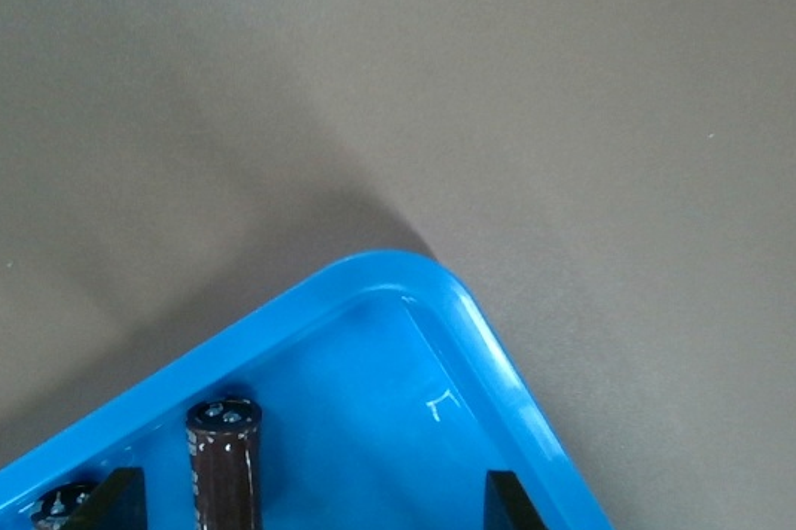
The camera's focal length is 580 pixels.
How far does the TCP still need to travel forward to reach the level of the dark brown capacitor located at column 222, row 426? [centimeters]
5.0 centimetres
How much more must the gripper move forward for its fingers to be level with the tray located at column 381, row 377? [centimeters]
7.4 centimetres
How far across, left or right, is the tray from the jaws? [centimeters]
right by 2.2 centimetres
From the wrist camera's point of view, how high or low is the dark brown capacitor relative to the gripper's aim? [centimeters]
up by 0.5 centimetres
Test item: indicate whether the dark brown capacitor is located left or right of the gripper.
left
